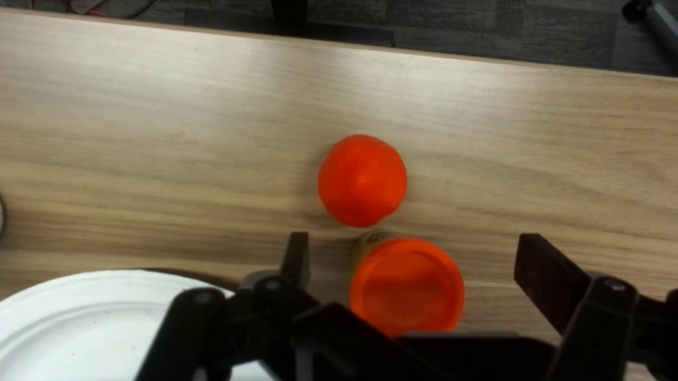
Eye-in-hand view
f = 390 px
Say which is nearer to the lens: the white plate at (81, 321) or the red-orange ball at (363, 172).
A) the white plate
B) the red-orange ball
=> B
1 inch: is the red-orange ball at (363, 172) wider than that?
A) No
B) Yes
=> B
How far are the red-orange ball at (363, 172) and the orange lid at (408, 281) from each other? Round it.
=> 2 inches
